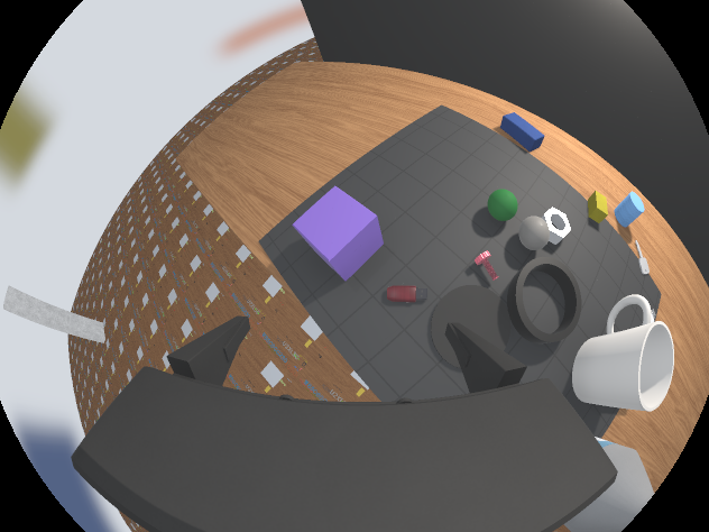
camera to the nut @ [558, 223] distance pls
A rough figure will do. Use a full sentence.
The nut @ [558, 223] lies at roughly 22 cm from the camera.
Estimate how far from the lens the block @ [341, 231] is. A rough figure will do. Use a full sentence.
From the viewpoint of this photo, the block @ [341, 231] is 22 cm away.
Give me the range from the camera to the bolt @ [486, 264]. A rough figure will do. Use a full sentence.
In camera coordinates, the bolt @ [486, 264] has a depth of 23 cm.
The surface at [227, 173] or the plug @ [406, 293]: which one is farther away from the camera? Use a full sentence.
Comparing the surface at [227, 173] with the plug @ [406, 293], the object at greater depth is the surface at [227, 173].
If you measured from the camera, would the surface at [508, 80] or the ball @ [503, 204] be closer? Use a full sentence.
In the comparison between the surface at [508, 80] and the ball @ [503, 204], the closer to the camera is the ball @ [503, 204].
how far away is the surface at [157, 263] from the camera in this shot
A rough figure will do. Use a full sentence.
The camera sees the surface at [157, 263] at a depth of 151 cm.
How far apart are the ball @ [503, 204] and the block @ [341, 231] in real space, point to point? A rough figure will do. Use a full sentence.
The real-world distance between the ball @ [503, 204] and the block @ [341, 231] is approximately 18 cm.
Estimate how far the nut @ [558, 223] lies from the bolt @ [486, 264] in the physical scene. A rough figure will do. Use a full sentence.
As the crow flies, the bolt @ [486, 264] to the nut @ [558, 223] is 13 cm.
